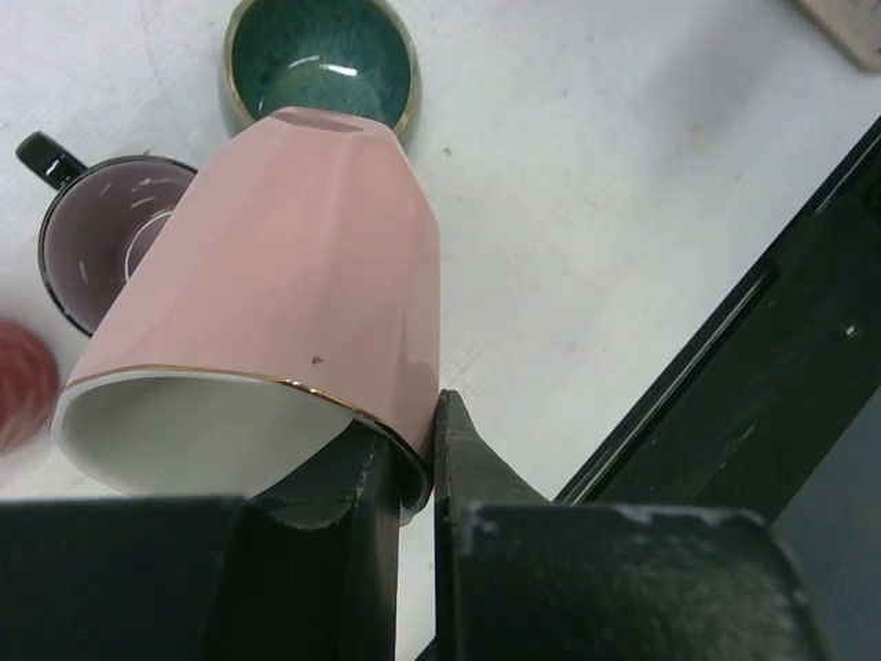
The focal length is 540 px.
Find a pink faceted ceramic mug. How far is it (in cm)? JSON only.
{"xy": [273, 322], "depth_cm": 10.2}
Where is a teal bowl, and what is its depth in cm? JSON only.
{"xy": [340, 55], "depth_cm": 31.3}
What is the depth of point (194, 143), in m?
0.320
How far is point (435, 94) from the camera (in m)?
0.349
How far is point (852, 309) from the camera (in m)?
0.428
